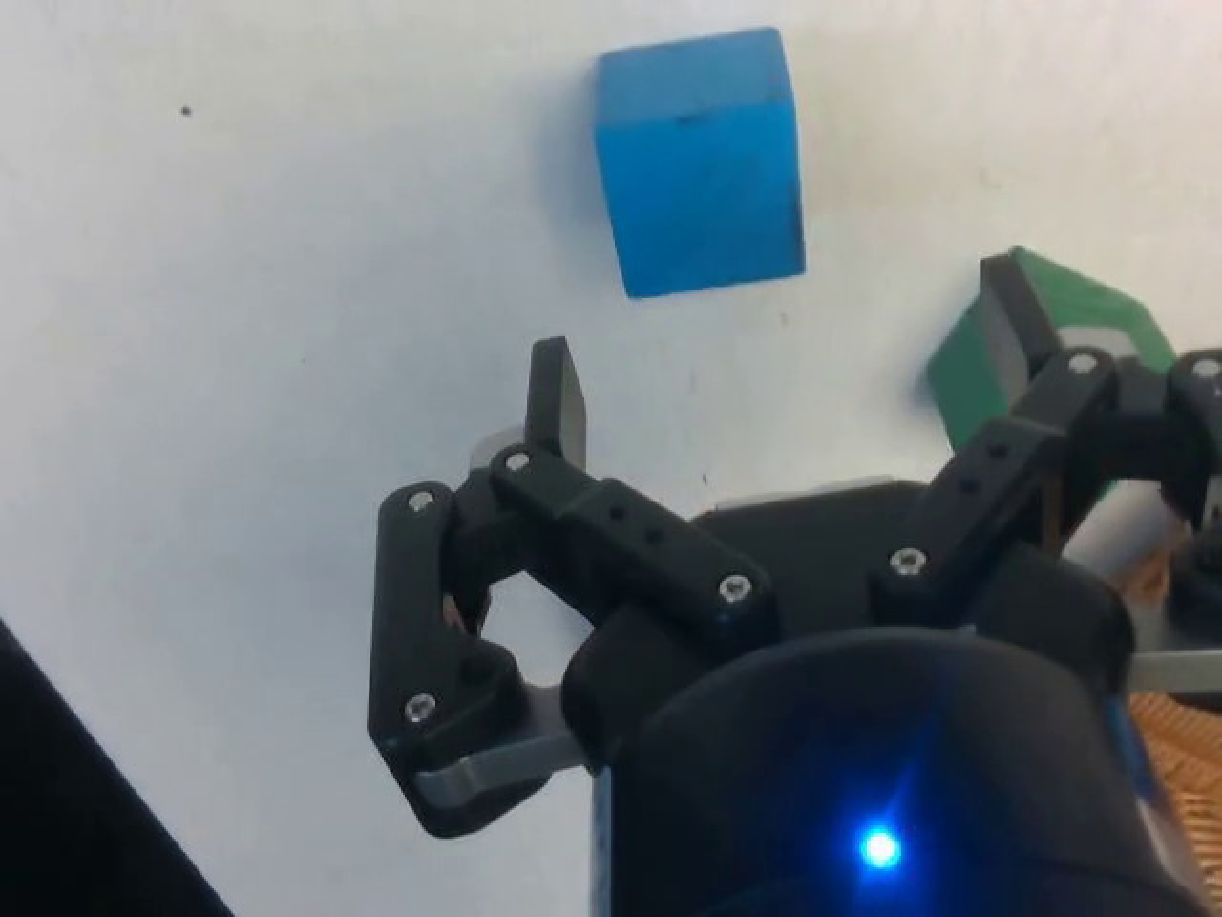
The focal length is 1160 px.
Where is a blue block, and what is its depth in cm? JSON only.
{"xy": [694, 123], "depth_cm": 28.0}
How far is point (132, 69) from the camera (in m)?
0.329
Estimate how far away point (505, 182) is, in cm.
34.7
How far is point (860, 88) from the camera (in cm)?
32.8
